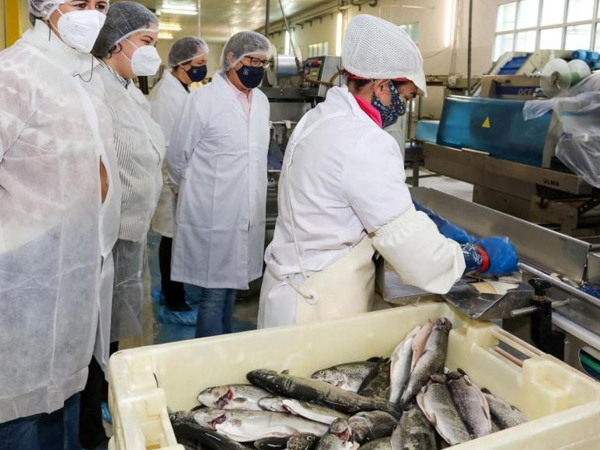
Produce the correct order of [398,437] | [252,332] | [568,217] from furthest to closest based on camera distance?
[568,217], [252,332], [398,437]

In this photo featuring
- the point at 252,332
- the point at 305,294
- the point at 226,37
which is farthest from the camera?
the point at 226,37

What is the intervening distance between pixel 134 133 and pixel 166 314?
63.7 inches

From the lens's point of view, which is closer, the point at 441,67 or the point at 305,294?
the point at 305,294

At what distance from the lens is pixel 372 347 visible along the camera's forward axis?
4.50 ft

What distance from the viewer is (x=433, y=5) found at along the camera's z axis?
10.0 m

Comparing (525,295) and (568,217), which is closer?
(525,295)

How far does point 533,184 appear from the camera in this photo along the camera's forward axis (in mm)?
2689

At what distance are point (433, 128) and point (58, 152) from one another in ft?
14.4

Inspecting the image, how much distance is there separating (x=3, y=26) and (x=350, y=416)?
9830 mm

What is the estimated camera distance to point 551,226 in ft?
8.53

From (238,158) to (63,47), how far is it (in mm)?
1193

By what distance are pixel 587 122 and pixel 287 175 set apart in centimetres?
159

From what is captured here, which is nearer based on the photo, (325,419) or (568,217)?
(325,419)

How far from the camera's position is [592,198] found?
2414mm

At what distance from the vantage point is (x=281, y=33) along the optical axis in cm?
1730

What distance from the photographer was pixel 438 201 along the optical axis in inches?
104

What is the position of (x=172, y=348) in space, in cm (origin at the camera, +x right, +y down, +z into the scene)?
(-26, 25, 114)

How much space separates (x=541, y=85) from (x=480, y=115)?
0.35 metres

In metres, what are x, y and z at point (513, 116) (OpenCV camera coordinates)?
(1.06, -0.54, 2.78)

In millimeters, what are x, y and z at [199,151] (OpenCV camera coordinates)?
(-473, -348, 2637)

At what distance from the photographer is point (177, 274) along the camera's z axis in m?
2.71

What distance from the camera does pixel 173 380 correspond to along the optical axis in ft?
3.77
